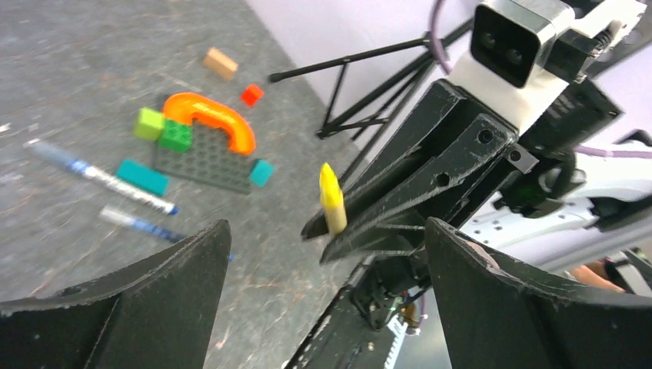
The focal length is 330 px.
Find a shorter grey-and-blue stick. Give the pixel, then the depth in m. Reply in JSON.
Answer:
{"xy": [141, 223], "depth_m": 0.332}

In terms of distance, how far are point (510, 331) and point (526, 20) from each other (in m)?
0.150

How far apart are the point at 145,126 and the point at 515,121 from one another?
1.221 feet

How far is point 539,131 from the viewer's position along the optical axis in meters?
0.234

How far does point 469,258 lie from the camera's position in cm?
10.0

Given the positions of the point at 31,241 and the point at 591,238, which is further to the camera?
the point at 591,238

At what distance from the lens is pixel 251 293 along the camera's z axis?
384mm

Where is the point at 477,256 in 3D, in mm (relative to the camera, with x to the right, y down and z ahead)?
(44, 21, 99)

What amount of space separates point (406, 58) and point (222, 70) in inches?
15.45

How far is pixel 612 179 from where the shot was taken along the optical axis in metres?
0.353

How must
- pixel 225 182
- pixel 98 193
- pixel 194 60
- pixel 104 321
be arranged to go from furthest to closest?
pixel 194 60 > pixel 225 182 > pixel 98 193 > pixel 104 321

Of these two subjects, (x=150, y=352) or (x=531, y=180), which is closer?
(x=150, y=352)

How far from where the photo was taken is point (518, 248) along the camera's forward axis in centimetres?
75.1

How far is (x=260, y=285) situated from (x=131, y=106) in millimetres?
269

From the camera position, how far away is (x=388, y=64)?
0.743 meters

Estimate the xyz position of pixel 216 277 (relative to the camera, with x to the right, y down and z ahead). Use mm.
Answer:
(-44, 35, 128)

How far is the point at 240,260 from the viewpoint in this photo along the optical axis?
15.63 inches

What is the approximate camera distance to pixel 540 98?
0.608 ft
